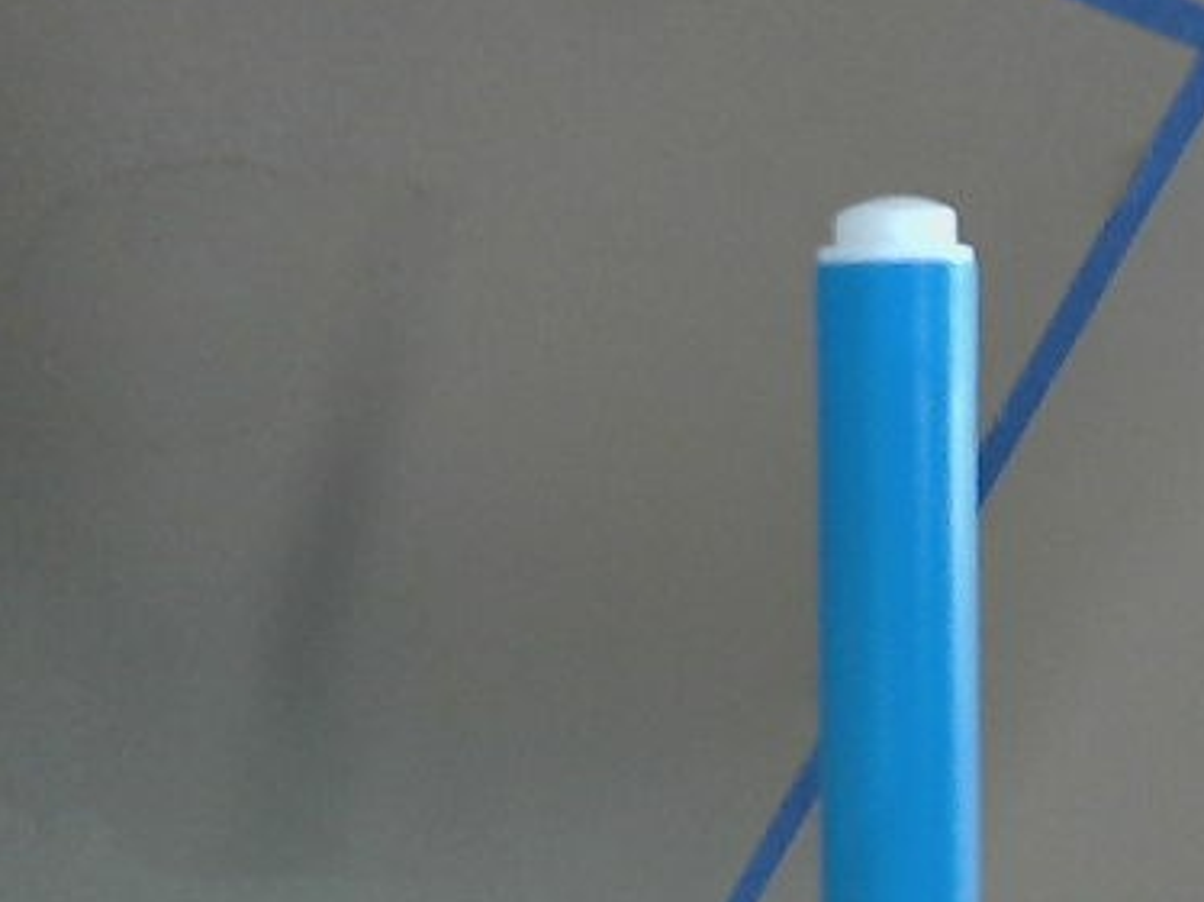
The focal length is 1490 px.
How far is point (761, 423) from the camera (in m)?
0.358
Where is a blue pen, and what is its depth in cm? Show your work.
Pixel: (899, 301)
Opposite edges: (822, 631), (977, 631)
Size in pixels = 977 - 822 = 155 px
True size ≈ 1.4 cm
Distance = focal length * true size / size in pixels = 1490 * 1.4 / 155 = 13.5 cm
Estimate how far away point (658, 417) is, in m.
0.348
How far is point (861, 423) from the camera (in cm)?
13.1
